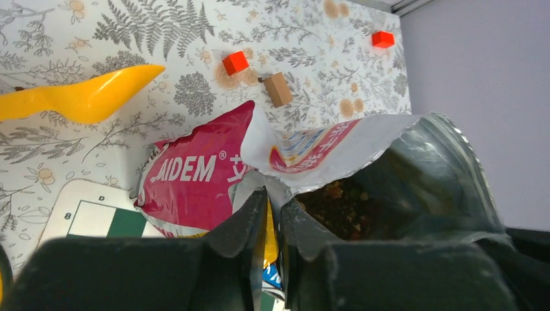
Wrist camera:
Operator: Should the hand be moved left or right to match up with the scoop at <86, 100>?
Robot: Left, no doubt.
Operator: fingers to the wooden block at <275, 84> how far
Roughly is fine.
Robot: The gap is 0.32 metres.
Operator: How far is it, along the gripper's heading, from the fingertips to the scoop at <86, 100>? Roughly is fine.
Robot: 0.14 metres in the pointing direction.
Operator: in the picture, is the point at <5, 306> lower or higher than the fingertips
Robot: The point at <5, 306> is lower in the picture.
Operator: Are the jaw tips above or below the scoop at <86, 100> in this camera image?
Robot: The jaw tips appear below the scoop at <86, 100> in the camera image.
